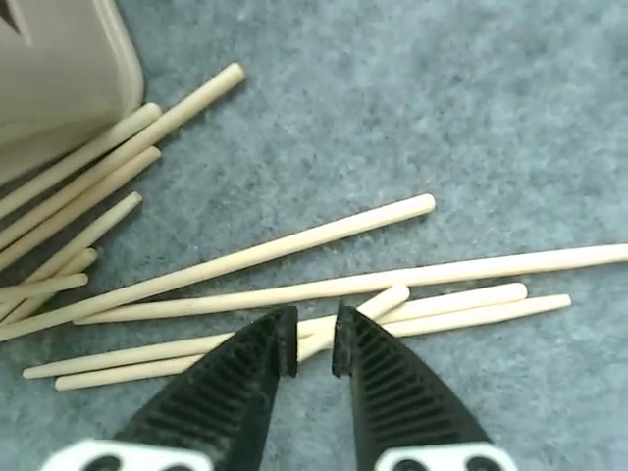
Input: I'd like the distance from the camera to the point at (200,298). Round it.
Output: 16 cm
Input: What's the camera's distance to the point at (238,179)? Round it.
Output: 15 cm
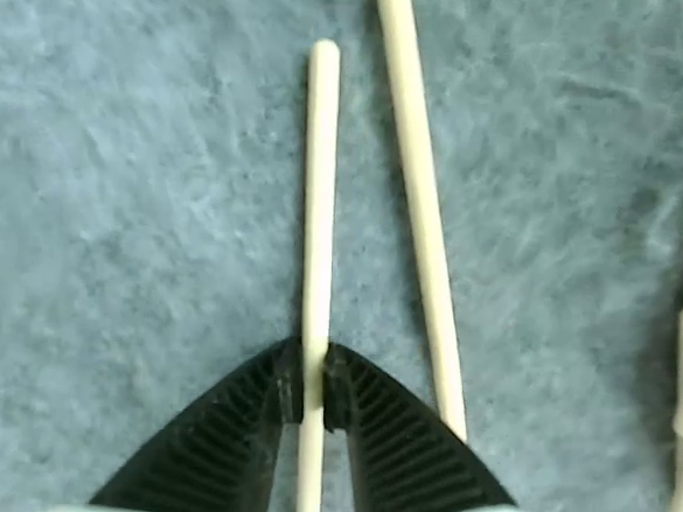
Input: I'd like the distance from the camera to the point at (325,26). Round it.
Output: 10 cm
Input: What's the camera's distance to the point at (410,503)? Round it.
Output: 8 cm
